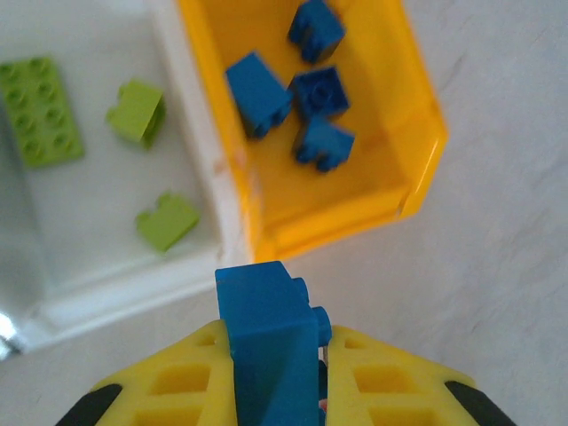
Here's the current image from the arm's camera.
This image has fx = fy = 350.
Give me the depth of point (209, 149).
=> roughly 15.9 cm
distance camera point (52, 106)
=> roughly 20.6 cm
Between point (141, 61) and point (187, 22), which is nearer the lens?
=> point (187, 22)
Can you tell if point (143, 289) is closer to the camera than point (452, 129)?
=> yes
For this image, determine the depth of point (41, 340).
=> roughly 17.5 cm
